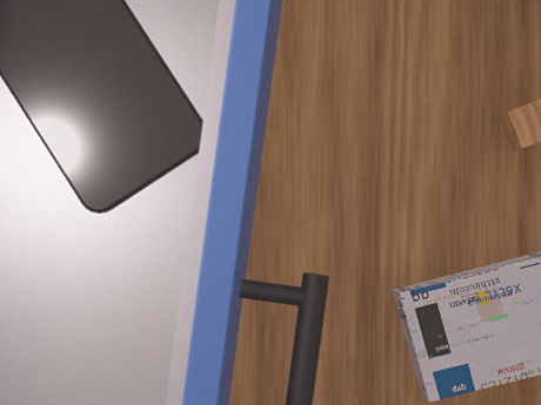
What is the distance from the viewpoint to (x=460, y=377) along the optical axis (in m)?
0.71

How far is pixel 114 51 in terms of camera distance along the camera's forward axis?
41.0 cm

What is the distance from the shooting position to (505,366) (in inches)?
28.10

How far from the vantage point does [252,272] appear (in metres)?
0.76

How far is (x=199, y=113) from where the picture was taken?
41.8 centimetres

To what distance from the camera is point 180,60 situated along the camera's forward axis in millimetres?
418

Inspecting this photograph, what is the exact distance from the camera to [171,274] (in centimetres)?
41.5

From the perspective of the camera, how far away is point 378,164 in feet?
2.49

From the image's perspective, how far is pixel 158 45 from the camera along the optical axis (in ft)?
1.37
